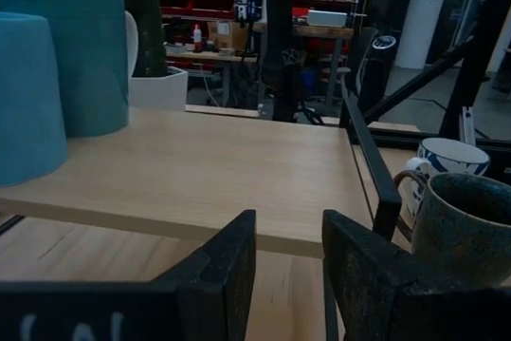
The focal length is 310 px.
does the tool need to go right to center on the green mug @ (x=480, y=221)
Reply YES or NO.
YES

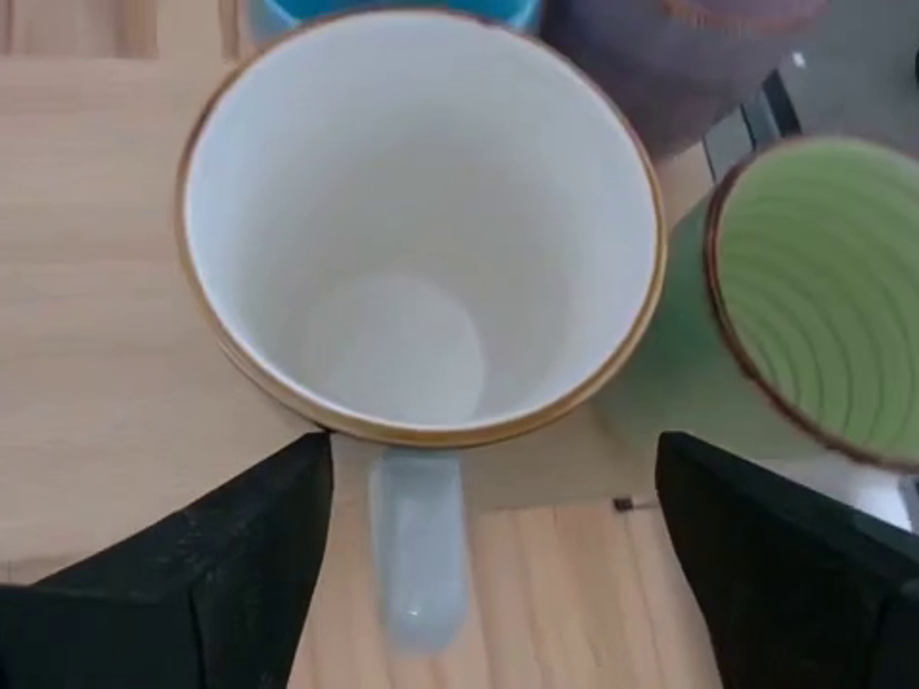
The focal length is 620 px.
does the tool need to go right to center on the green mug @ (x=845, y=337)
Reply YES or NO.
YES

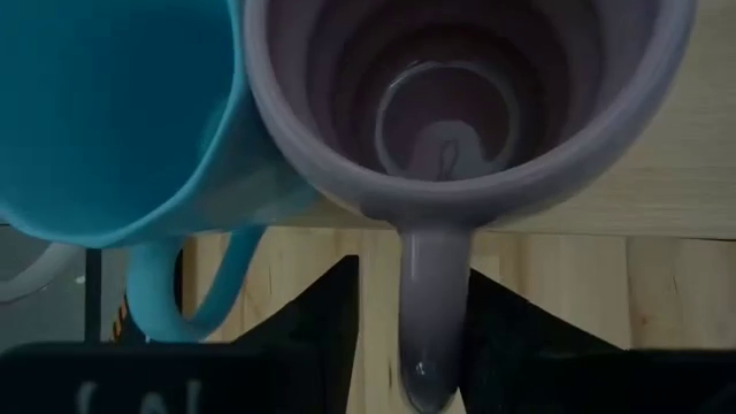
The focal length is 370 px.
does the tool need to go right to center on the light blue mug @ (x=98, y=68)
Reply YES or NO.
NO

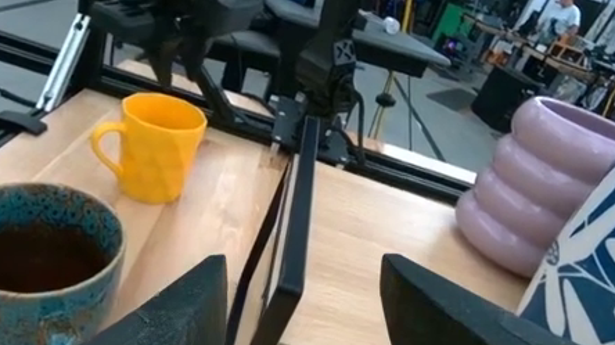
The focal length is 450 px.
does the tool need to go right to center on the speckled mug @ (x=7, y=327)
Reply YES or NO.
NO

